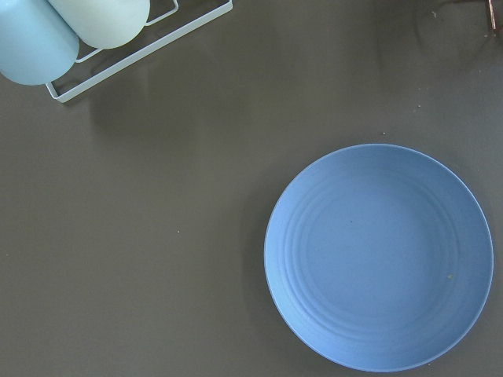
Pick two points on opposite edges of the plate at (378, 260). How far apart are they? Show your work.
Real span ≈ 22.8 cm
Opposite edges: (264, 258), (493, 258)
Span in pixels = 493 - 264 = 229 px
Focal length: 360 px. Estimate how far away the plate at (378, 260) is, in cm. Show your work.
Depth = focal length × real span / span in pixels = 360 × 22.8 / 229 = 35.8 cm
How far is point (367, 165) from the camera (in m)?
0.386
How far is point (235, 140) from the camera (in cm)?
41.1
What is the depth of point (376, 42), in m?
0.409
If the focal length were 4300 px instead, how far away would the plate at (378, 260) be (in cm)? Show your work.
Depth = focal length × real span / span in pixels = 4300 × 22.8 / 229 = 428.1 cm
